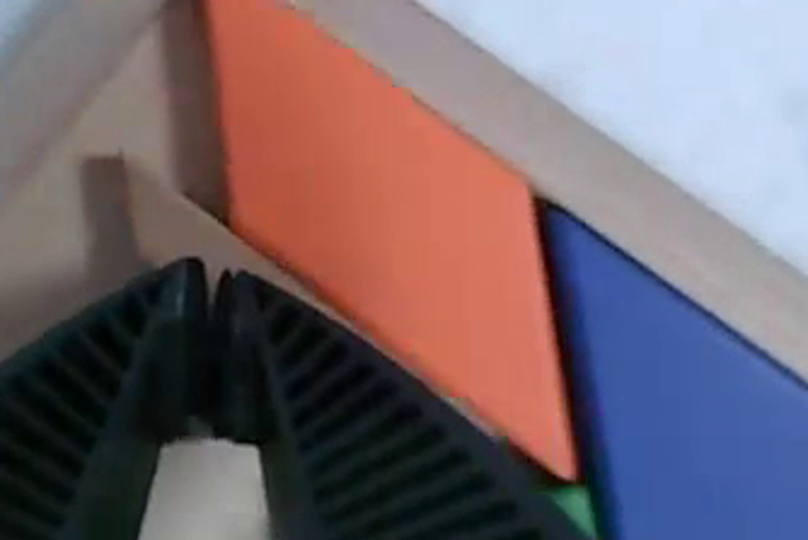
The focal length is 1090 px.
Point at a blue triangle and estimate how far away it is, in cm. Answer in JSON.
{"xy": [734, 478], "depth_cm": 12.2}
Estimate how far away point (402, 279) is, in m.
0.125
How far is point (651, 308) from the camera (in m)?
0.124
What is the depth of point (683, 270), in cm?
12.5
